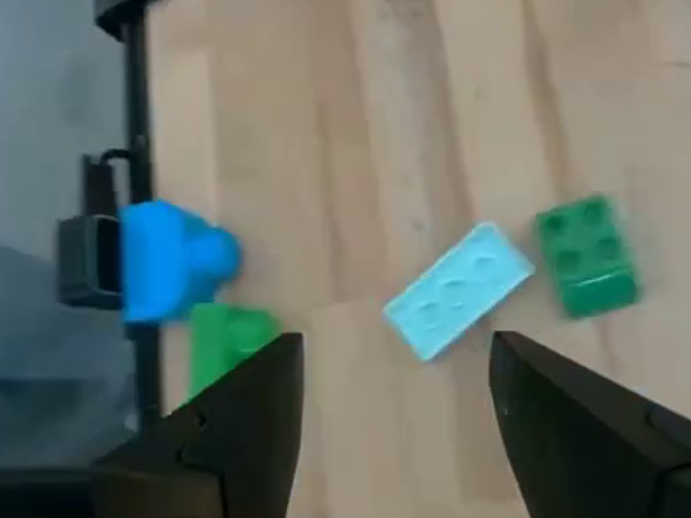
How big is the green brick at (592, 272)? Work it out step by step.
Actual size ≈ 4.9 cm
Endpoints: (569, 203), (605, 311)
Size in pixels = √((605 - 569)² + (311 - 203)²) = 114 px
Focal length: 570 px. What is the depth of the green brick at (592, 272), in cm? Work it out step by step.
Depth = focal length · actual size / size in pixels = 570 · 4.9 / 114 = 24.5 cm
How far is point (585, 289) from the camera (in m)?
0.237
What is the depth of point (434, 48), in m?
0.299
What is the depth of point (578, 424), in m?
0.073
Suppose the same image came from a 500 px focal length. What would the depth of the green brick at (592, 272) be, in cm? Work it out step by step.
Depth = focal length · actual size / size in pixels = 500 · 4.9 / 114 = 21.5 cm
